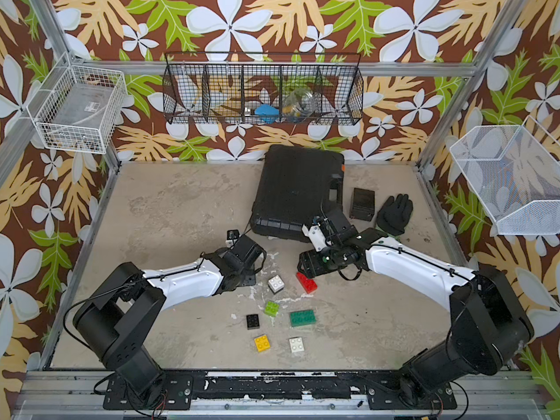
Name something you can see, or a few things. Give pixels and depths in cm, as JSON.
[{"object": "dark green lego brick", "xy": [301, 317], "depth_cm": 85.5}, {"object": "white mesh basket", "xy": [506, 168], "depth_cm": 84.9}, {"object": "black base mounting rail", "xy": [179, 393], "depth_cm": 75.0}, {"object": "small black box", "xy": [363, 208], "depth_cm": 104.6}, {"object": "blue object in basket", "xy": [267, 114], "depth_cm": 94.9}, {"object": "black lego brick", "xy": [252, 320], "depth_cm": 84.4}]
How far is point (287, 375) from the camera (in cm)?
78.3
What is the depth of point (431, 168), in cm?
123.0
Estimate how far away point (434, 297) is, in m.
0.512
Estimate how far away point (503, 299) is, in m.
0.463
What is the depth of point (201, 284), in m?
0.587
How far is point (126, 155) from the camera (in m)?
1.237
